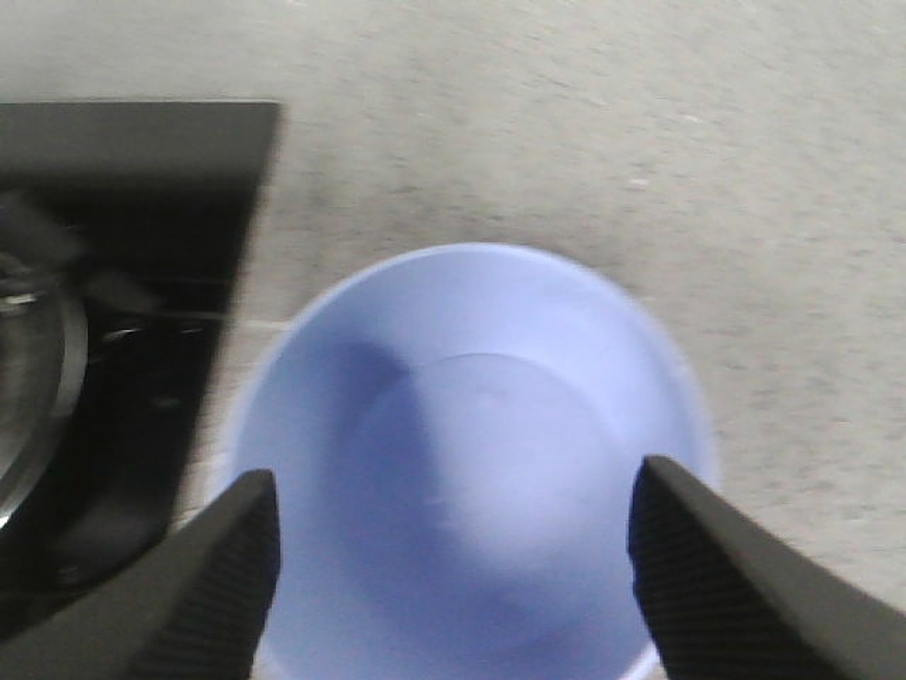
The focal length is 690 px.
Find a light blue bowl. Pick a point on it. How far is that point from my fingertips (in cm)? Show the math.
Where the fingertips would meet: pixel (462, 513), depth: about 11.7 cm
Light blue bowl: pixel (455, 417), depth: about 27.7 cm
Ahead = object depth - fingertip depth = 27.7 - 11.7 = 16.0 cm
Right of the fingertips: about -0.2 cm
Down from the fingertips: about 0.5 cm
Straight-line distance = sqrt(ahead^2 + right^2 + down^2) = sqrt(16.0^2 + (-0.2)^2 + 0.5^2) = 16.0 cm
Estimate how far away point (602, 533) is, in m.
0.240
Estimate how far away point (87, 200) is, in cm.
35.2
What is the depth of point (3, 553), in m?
0.288
